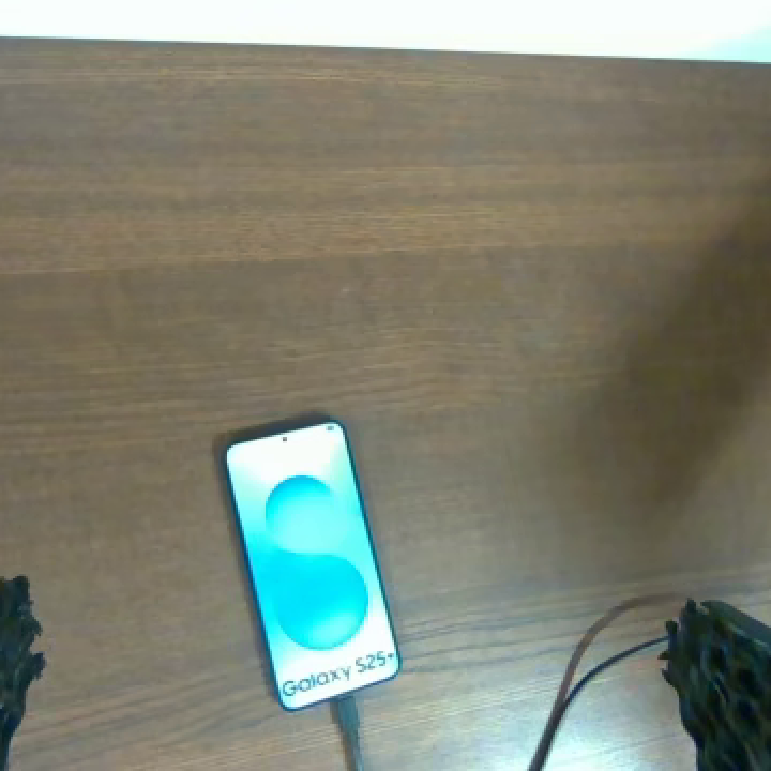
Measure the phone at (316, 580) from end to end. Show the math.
Real size ≈ 15.6 cm
Opposite edges: (282, 432), (342, 693)
Apparent size = √((342 - 282)² + (693 - 432)²) = 268 px
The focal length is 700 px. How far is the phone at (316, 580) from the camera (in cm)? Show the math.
Distance from the camera = focal length × real size / apparent size = 700 × 15.6 / 268 = 40.7 cm
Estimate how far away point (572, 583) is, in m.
0.460
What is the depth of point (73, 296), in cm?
40.6
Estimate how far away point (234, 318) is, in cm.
42.9
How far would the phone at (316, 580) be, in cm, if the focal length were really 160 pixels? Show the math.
Distance from the camera = focal length × real size / apparent size = 160 × 15.6 / 268 = 9.3 cm
